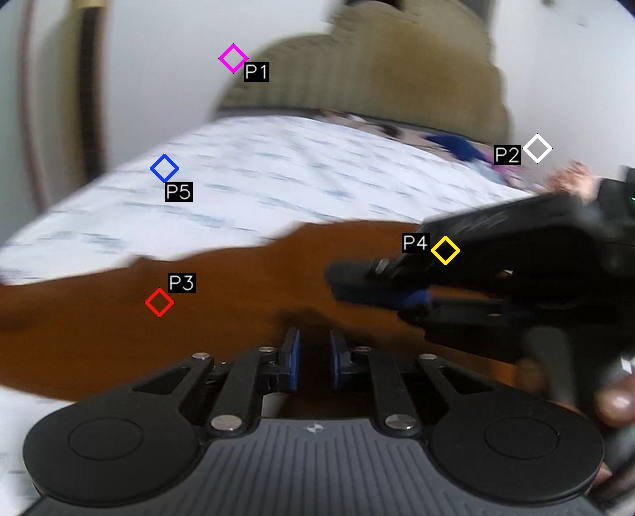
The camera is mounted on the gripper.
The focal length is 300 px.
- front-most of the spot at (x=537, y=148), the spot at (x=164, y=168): The spot at (x=164, y=168)
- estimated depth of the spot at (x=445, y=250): 10 centimetres
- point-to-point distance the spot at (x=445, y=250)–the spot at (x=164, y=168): 40 centimetres
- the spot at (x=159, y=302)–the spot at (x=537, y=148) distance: 255 centimetres
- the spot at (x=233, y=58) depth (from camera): 84 centimetres
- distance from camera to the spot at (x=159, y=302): 19 centimetres
